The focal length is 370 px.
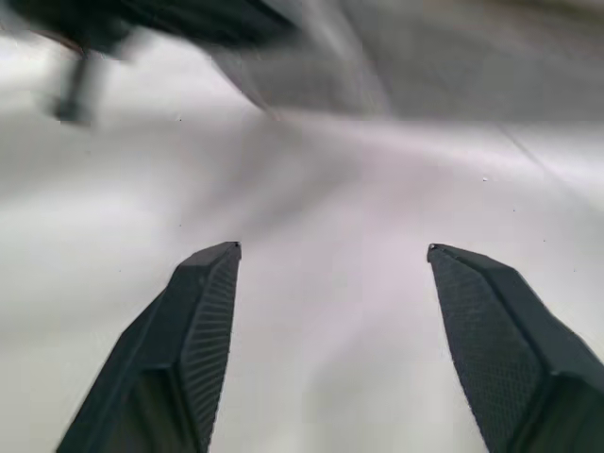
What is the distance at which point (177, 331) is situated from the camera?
0.206 feet

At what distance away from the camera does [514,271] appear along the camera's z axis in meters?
0.076

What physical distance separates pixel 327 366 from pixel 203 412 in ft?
0.226

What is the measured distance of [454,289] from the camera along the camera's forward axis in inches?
3.41

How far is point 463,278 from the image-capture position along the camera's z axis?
8.2 centimetres

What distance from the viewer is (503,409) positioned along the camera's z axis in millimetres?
65

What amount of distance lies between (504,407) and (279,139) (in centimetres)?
19.4

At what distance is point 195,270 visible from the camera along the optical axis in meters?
0.076

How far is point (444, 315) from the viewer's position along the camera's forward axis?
0.305 ft

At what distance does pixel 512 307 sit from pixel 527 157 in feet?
0.801

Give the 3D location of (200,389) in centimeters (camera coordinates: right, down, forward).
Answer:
(-1.7, 2.9, 6.6)

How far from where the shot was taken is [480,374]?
0.237 ft

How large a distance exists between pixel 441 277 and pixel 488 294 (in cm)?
2.3

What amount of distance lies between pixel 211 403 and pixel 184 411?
0.011m

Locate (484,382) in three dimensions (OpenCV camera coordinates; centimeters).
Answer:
(3.6, 3.0, 7.1)

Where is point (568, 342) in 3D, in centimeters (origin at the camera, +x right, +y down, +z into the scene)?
(4.5, 1.9, 6.1)

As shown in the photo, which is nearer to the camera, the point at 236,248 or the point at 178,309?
the point at 178,309

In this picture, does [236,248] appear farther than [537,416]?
Yes

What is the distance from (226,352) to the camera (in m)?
0.080

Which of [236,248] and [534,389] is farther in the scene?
[236,248]
